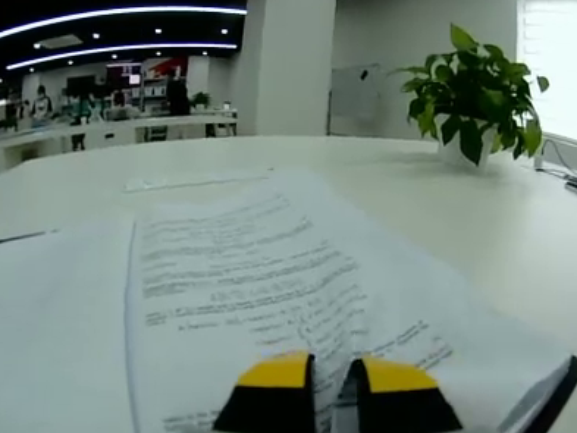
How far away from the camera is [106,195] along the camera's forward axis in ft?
1.209

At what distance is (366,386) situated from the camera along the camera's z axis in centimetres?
8.1

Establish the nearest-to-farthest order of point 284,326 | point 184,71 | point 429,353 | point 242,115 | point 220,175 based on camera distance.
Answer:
point 429,353, point 284,326, point 220,175, point 242,115, point 184,71

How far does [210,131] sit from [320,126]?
7.124ft

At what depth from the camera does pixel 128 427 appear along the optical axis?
81mm

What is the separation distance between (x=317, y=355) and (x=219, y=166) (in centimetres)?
46.5

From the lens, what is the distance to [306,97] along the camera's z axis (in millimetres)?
2815

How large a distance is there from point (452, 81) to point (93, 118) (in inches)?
124.06

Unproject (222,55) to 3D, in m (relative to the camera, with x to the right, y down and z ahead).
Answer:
(-1.613, -3.628, 6.260)

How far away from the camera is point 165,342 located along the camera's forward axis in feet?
0.413

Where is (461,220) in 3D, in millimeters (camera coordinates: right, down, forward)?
(193, 5, 308)

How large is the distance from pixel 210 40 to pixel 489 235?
23.316 ft

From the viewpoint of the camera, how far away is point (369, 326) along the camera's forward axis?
0.453ft

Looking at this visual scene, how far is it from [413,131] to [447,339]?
9.564ft

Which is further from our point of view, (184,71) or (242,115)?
(184,71)

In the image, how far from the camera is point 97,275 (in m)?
0.177

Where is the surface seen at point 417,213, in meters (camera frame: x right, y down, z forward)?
(0.145, -0.003, 0.329)

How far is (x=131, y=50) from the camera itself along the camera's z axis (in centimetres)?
551.0

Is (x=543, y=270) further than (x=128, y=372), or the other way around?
(x=543, y=270)

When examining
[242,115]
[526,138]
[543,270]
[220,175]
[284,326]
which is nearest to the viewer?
[284,326]

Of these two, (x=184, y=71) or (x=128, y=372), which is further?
(x=184, y=71)

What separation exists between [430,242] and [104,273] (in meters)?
0.261

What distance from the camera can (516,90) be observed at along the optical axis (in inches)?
21.73
